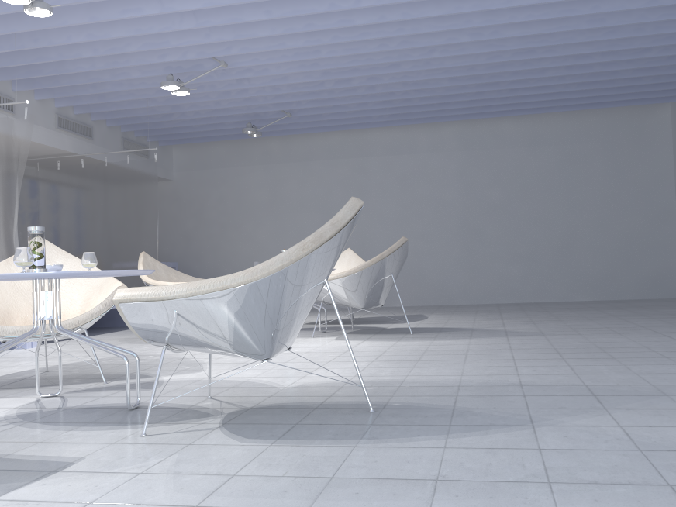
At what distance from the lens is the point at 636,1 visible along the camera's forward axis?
5335 mm

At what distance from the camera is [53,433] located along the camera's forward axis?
89.1 inches

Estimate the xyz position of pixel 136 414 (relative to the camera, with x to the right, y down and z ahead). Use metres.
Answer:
(-0.75, 0.59, 2.54)

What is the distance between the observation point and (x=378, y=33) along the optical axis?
5762 millimetres

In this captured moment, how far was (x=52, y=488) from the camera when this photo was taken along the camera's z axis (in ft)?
5.44

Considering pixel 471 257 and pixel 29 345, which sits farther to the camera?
pixel 471 257

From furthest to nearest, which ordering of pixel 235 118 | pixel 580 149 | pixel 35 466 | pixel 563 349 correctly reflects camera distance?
pixel 580 149 → pixel 235 118 → pixel 563 349 → pixel 35 466

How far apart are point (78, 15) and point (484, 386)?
419 cm

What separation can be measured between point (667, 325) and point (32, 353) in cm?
467

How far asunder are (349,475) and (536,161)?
8266 mm

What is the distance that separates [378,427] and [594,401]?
2.69ft

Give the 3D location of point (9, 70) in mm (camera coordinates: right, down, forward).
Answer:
(-3106, -1727, 6506)

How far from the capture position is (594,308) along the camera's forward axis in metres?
7.55

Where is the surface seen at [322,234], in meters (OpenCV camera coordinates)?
(-0.05, -0.06, 2.23)

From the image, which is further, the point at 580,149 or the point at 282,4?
the point at 580,149

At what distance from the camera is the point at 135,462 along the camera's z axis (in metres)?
1.86

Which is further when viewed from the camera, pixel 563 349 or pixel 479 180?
pixel 479 180

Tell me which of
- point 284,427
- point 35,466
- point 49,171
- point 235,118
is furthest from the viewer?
point 235,118

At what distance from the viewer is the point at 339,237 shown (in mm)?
2317

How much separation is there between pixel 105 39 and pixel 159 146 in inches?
178

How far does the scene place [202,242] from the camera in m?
10.3

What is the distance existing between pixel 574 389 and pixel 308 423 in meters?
1.10

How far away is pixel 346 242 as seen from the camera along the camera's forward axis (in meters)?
2.44
